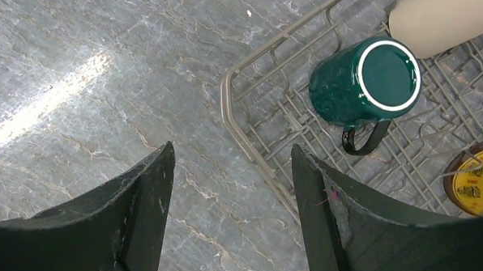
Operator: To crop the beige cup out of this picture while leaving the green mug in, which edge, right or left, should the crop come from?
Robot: right
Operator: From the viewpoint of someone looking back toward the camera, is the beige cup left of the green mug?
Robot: yes
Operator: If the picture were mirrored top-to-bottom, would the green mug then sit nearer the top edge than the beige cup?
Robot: yes
